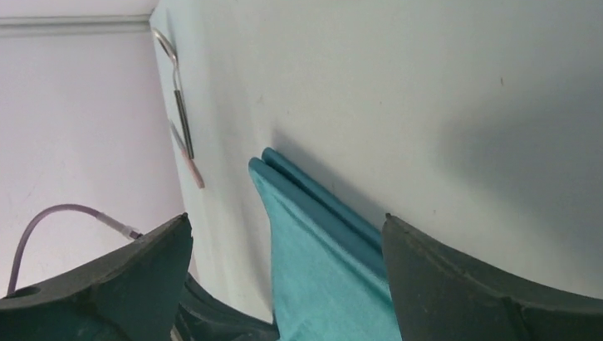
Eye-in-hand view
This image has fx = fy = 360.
- How distant is the spot at (507, 211) from the spot at (110, 105)?
A: 40.8 centimeters B: 81.7 centimeters C: 20.3 centimeters
- B
- Is distance camera to the spot at (40, 0) smaller than 30 centimeters?
A: Yes B: No
- B
- depth of the spot at (110, 105)
A: 137.2 centimeters B: 76.5 centimeters
- B
- Is the gap between the camera and the spot at (232, 80) smaller than 26 centimeters?
A: Yes B: No
- B
